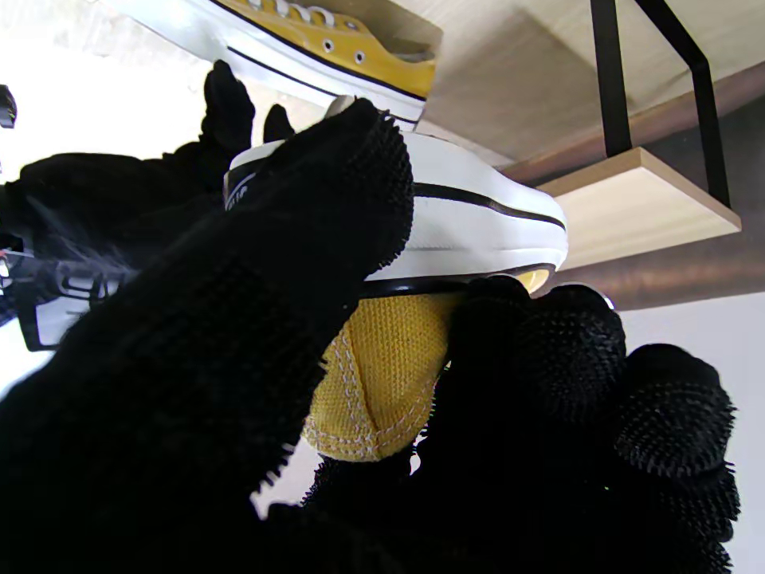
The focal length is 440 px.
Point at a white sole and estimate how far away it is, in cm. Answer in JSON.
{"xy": [199, 25], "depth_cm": 26.7}
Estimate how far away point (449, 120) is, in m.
0.504
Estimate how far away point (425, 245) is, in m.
0.115
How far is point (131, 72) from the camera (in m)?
0.404
